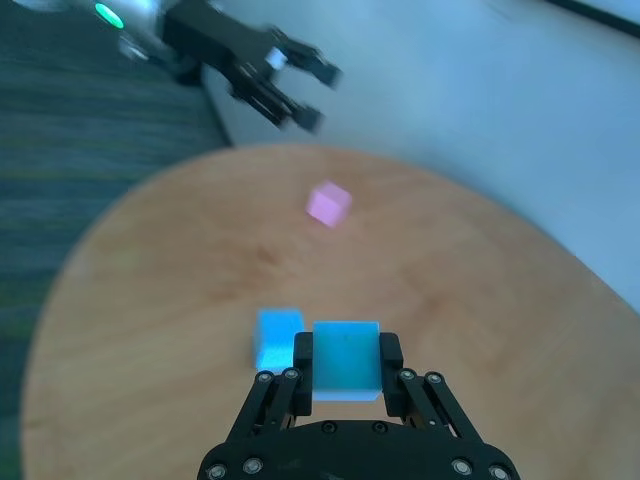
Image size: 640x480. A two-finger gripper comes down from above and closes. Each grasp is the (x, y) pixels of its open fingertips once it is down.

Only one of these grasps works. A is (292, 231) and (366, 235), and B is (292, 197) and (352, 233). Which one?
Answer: B

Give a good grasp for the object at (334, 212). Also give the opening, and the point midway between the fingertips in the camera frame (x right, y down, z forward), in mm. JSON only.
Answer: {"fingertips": [[307, 198], [348, 222]], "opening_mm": 53, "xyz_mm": [8, -34, 428]}

